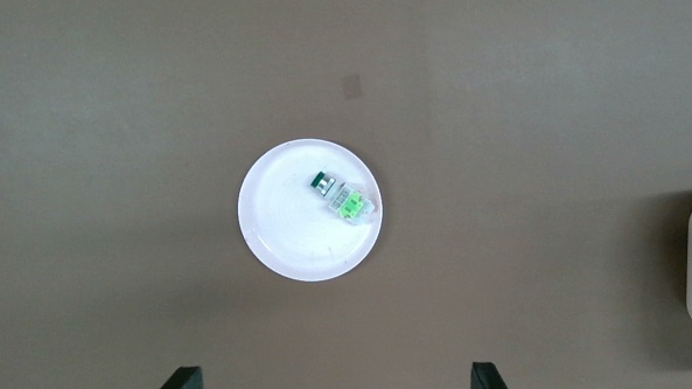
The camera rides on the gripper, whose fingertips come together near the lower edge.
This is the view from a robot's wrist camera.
To be in line with the white plate at column 296, row 237, the fingertips should slide three inches to the left.
The white plate at column 296, row 237 lies ahead of the gripper tips, along the gripper axis, by seventeen inches.
